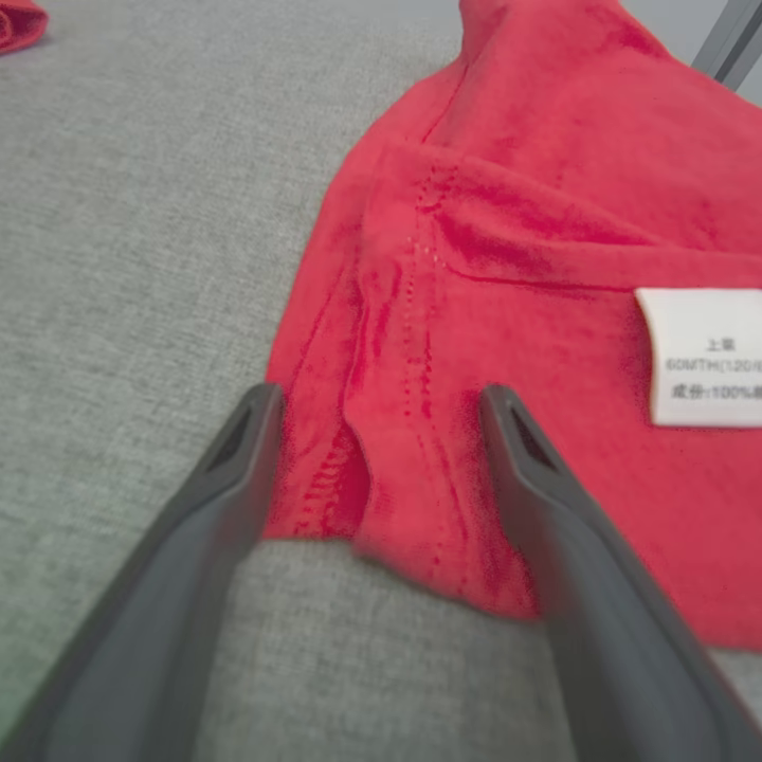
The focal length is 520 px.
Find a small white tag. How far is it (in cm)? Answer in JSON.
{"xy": [720, 331], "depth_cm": 10.3}
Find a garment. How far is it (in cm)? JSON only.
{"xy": [569, 178], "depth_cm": 14.3}
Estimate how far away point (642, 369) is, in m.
0.11
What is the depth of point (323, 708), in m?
0.07
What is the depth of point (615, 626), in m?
0.06
